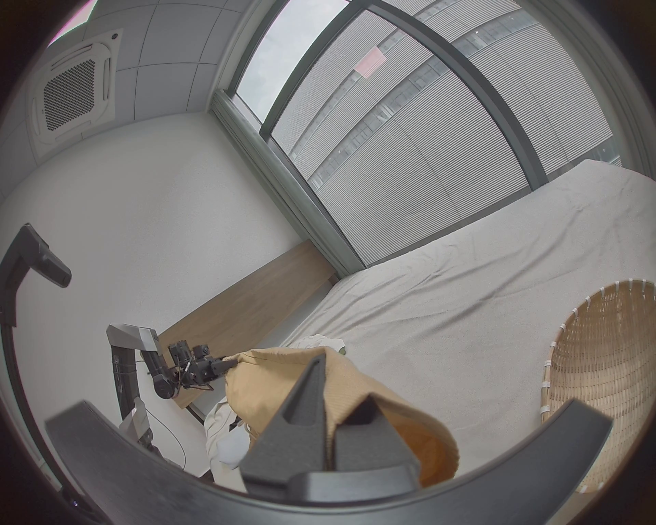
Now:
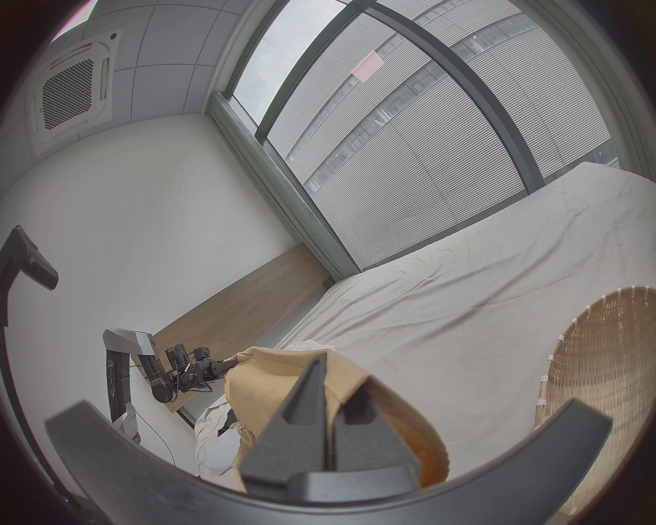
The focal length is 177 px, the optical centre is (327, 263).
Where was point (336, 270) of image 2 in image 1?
[342, 266]
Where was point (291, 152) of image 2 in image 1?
[294, 149]
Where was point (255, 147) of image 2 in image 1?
[259, 145]
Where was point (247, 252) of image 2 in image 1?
[254, 249]
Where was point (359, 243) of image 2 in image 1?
[365, 239]
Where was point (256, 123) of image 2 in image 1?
[260, 120]
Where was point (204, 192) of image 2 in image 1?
[210, 190]
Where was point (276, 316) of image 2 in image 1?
[283, 312]
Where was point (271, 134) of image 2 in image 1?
[275, 131]
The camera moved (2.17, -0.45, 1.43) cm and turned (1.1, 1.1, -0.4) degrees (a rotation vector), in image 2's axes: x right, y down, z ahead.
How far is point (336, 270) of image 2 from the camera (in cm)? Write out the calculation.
In image 1: (342, 266)
Lens distortion: small
Without the rotation = (342, 266) rotated by (-1.1, -1.1, 0.4) degrees = (339, 269)
Parallax in x = 339 - 336 = 3 px, too small to triangulate
Depth ≈ 151.0 cm
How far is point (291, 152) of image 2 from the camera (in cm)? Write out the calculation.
In image 1: (294, 149)
Lens distortion: too large to triangulate
Depth ≈ 140.7 cm
